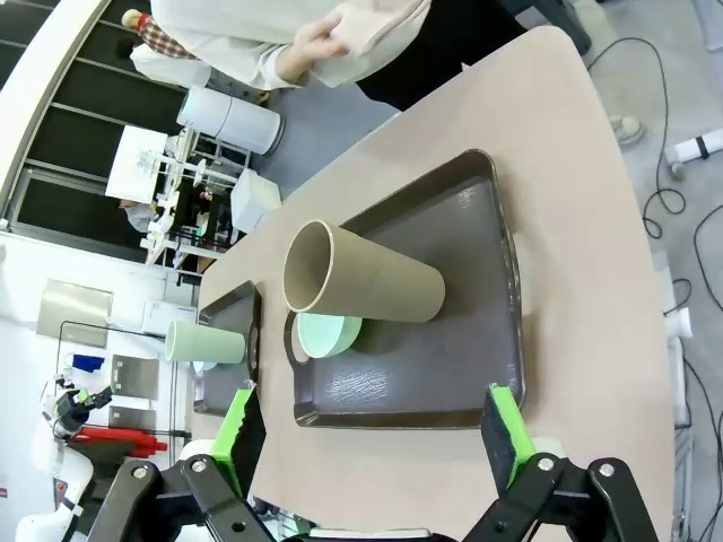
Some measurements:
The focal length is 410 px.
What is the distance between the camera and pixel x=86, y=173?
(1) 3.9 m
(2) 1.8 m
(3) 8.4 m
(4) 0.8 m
(1) 3.9 m
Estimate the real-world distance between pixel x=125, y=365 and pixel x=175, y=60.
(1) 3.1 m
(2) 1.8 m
(1) 3.1 m
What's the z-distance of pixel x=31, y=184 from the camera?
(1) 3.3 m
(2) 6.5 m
(1) 3.3 m
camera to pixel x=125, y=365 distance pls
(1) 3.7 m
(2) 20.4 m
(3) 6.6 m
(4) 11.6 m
(1) 3.7 m
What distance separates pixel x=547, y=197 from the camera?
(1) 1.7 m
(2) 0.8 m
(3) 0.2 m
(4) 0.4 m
(4) 0.4 m
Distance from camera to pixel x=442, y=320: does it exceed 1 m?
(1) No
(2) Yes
(1) No
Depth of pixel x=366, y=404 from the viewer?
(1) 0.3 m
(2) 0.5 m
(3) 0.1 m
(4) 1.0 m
(2) 0.5 m
